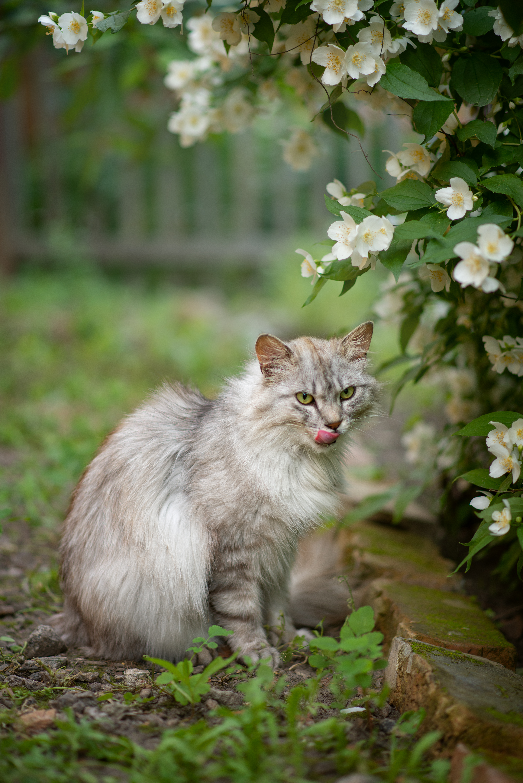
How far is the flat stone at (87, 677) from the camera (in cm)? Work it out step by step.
Opposite edges: (72, 677), (99, 677)
True span ≈ 9.8 cm
Apparent span = 99 - 72 = 27 px
Focal length ≈ 630 px
Distance from the camera = focal length * true span / apparent span = 630 * 9.8 / 27 = 228.7 cm
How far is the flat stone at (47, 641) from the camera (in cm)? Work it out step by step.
Opposite edges: (24, 649), (66, 649)
True span ≈ 16.6 cm
Apparent span = 66 - 24 = 42 px
Distance from the camera = focal length * true span / apparent span = 630 * 16.6 / 42 = 249.0 cm
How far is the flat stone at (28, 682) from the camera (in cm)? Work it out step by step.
Opposite edges: (5, 678), (45, 686)
True span ≈ 14.0 cm
Apparent span = sqrt((45 - 5)^2 + (686 - 678)^2) = 41 px
Distance from the camera = focal length * true span / apparent span = 630 * 14.0 / 41 = 215.1 cm
